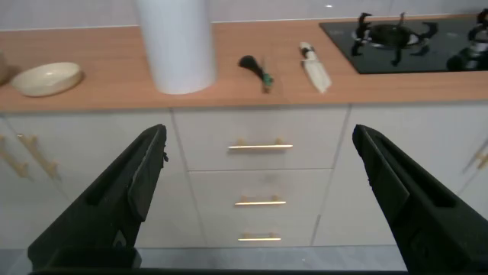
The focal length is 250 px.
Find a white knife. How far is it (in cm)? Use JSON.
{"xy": [314, 69], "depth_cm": 56.9}
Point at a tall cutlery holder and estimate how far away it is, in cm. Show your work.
Pixel: (175, 46)
Edges: (146, 49), (211, 40)
Apparent size = √((211 - 146)² + (49 - 40)²) = 66 px
Real size ≈ 12.6 cm
Depth = focal length · real size / apparent size = 250 · 12.6 / 66 = 47.7 cm
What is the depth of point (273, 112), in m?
0.535
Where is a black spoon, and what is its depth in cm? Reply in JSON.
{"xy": [255, 69], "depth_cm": 57.3}
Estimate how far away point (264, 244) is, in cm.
92.2
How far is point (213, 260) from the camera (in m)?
0.969
